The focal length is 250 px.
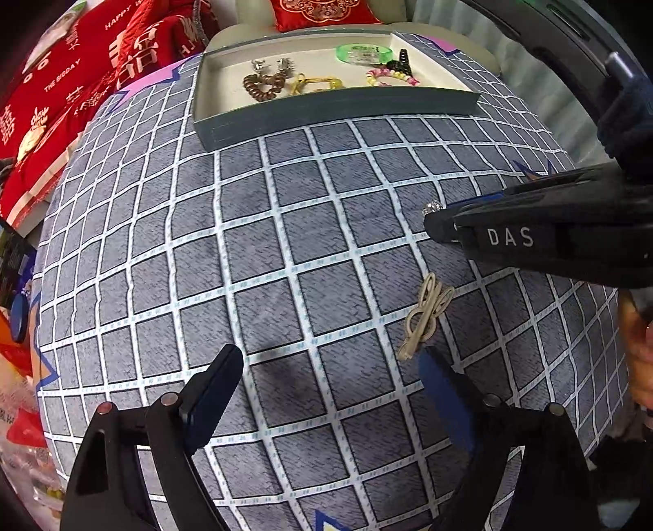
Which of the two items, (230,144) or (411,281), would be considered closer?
(411,281)

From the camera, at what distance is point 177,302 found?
0.447 ft

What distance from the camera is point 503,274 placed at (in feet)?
0.495

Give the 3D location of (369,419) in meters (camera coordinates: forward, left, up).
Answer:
(0.120, -0.022, -0.076)

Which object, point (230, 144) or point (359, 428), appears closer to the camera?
point (359, 428)

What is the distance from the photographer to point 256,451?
0.112 metres

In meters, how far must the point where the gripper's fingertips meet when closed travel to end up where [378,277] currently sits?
0.049

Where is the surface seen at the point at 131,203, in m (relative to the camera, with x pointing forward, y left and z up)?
(0.160, 0.170, 0.066)

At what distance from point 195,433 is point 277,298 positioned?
0.088 meters

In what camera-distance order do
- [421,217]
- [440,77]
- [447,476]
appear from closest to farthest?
[447,476], [421,217], [440,77]

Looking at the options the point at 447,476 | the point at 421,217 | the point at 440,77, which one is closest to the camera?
the point at 447,476

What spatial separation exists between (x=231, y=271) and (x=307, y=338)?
0.061 metres

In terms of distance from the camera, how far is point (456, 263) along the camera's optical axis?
152mm

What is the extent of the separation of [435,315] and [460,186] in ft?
0.356

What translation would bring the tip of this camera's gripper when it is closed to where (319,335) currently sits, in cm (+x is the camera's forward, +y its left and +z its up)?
(0.4, 0.5, 0.5)

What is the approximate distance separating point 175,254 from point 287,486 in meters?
0.161

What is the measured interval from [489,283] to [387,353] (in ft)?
0.289

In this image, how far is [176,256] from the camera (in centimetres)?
14.5

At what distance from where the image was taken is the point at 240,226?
0.153m

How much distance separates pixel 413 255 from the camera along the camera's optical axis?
152mm

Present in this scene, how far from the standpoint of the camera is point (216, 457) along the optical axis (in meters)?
0.108

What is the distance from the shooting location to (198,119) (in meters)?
0.156

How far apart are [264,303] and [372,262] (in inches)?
2.64

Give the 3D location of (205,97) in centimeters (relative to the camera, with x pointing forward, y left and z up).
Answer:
(19.0, 13.1, 19.2)

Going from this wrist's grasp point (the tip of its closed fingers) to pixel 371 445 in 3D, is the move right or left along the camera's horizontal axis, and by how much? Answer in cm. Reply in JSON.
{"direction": "right", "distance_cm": 2.3}

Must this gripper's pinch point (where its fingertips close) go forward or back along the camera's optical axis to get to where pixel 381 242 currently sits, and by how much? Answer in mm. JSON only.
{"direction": "forward", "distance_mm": 23}

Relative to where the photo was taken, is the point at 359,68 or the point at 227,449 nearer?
the point at 227,449
